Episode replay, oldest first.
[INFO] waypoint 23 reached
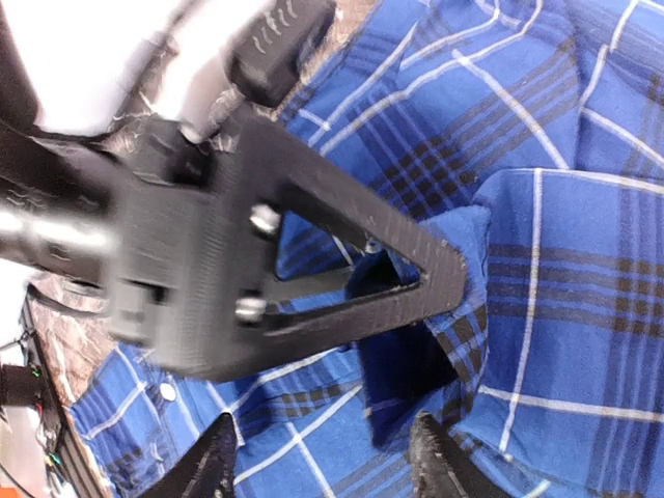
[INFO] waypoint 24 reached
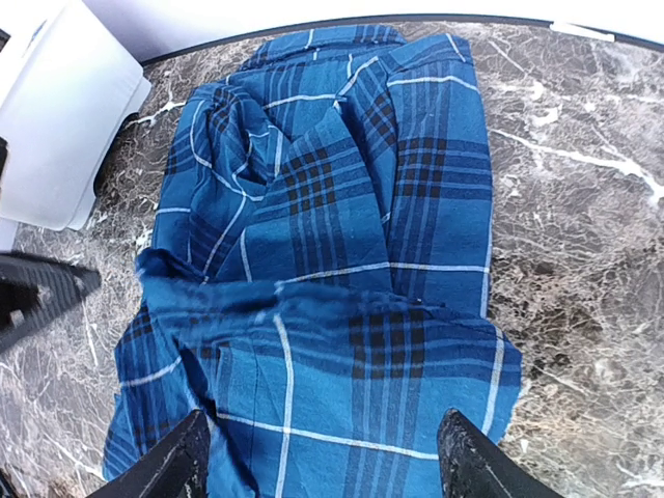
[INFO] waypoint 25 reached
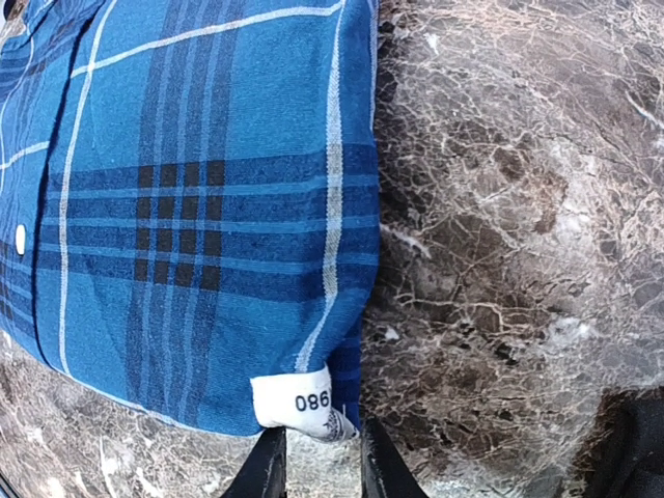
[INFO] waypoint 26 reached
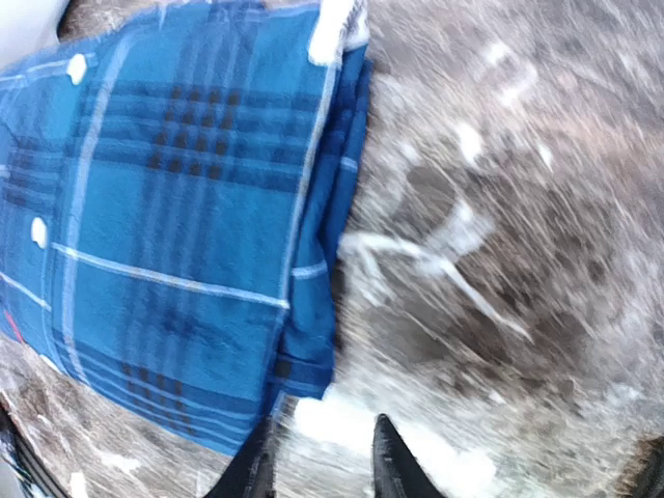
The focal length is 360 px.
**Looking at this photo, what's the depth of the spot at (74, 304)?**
14.1 cm

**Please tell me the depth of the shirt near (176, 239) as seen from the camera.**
13.2 cm

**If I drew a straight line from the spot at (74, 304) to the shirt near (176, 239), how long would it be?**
7.0 cm

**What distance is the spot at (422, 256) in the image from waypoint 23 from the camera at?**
9.5 cm

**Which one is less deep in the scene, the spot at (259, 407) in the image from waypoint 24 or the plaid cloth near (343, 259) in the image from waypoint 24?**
the spot at (259, 407) in the image from waypoint 24

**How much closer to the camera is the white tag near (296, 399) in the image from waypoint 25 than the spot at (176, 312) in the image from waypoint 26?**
5.5 cm

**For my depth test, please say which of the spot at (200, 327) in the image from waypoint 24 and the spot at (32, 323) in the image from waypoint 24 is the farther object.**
the spot at (200, 327) in the image from waypoint 24

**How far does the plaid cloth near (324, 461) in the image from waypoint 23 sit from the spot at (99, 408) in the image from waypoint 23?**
22.8 cm

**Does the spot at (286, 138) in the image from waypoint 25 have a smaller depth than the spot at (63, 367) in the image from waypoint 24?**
yes

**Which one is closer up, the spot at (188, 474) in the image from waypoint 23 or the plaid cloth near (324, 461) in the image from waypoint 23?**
the spot at (188, 474) in the image from waypoint 23

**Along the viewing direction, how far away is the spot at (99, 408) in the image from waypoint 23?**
26.0 cm

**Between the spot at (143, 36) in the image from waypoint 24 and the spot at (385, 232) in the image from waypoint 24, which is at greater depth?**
the spot at (143, 36) in the image from waypoint 24

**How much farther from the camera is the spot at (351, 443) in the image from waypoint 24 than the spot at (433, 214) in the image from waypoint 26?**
3.7 cm

